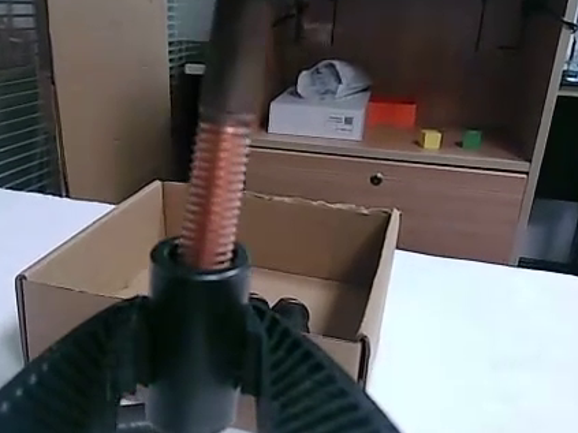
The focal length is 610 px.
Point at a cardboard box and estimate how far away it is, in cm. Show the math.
Location: (334, 119)
Edges: (270, 112), (365, 116)
Size in the image = √((365 − 270)² + (116 − 112)²) = 95 px
True size ≈ 18.8 cm
Depth = focal length × true size / size in the image = 610 × 18.8 / 95 = 120.7 cm
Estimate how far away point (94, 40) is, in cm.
121.8
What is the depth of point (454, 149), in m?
1.14
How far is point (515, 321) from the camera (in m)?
0.36
